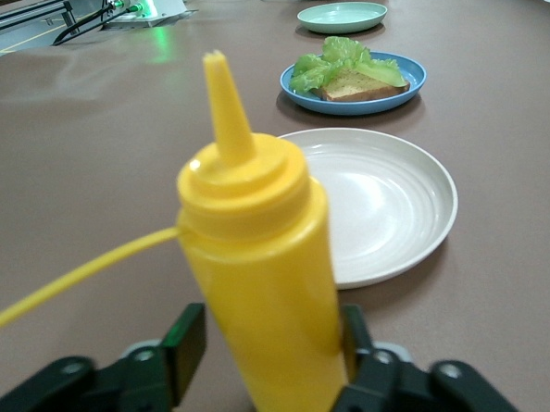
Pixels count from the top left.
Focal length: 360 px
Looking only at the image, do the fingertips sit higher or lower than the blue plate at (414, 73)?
Lower.
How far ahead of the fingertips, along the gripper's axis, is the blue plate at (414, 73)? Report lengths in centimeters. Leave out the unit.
35.3
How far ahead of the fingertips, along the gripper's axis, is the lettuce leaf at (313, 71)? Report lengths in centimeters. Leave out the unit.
35.7
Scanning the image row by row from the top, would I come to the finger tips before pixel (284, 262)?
No.
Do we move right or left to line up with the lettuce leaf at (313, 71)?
right
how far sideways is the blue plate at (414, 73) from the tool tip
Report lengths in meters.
0.175 to the right
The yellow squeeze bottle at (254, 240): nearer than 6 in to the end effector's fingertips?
Yes.
